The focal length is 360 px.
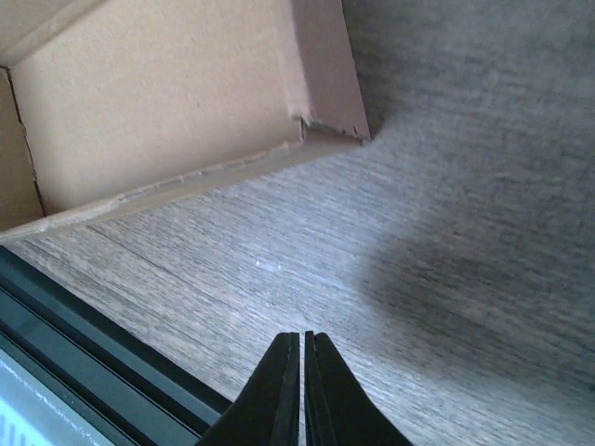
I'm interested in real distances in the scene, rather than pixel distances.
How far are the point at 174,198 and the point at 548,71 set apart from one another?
5.14 inches

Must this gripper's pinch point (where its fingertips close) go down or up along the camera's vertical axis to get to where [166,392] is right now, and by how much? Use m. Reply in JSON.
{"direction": "down", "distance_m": 0.045}

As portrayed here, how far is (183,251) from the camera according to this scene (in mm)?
156

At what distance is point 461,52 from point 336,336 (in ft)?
0.327

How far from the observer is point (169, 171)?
0.154 m

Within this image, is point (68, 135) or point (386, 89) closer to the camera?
point (386, 89)

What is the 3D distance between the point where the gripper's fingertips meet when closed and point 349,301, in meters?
0.036

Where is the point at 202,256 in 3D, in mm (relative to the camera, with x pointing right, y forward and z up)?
(-39, 152, -14)

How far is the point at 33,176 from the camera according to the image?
193 millimetres

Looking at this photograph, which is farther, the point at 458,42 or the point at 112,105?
the point at 112,105

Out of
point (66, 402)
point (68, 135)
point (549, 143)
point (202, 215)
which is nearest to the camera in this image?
point (549, 143)

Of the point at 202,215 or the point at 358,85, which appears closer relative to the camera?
the point at 358,85

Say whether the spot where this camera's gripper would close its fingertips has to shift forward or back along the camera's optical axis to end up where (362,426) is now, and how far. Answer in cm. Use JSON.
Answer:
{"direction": "back", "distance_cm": 4.2}

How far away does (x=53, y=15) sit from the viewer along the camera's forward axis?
0.548 ft

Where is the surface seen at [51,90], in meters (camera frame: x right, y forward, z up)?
(-0.122, 0.179, 0.066)

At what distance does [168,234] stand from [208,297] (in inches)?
1.29

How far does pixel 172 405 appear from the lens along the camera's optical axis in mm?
168

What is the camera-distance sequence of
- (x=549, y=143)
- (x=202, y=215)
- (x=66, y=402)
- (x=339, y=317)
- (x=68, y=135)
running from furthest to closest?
1. (x=66, y=402)
2. (x=68, y=135)
3. (x=202, y=215)
4. (x=339, y=317)
5. (x=549, y=143)

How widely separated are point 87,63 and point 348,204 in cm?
14.0

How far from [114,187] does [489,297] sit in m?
0.160

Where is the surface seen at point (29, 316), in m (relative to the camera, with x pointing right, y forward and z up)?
(-0.155, 0.209, -0.054)

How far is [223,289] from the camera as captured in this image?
0.149 metres

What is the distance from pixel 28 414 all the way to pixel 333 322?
0.219 meters

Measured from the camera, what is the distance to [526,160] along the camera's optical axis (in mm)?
99

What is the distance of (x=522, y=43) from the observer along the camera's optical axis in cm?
9.7

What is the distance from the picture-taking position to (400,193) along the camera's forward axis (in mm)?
115

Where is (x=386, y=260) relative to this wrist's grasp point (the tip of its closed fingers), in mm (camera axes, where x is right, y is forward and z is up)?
(28, 24, 22)
